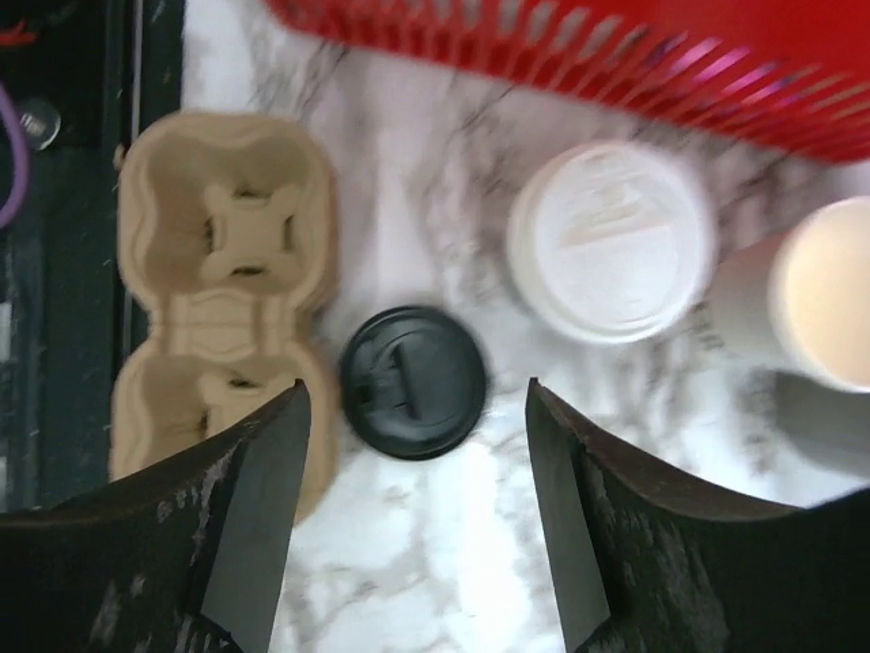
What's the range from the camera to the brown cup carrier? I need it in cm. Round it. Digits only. 31
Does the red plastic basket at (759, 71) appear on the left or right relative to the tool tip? right
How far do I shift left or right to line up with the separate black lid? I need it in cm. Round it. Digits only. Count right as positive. -1
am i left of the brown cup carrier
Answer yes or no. no
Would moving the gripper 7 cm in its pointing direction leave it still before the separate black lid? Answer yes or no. yes
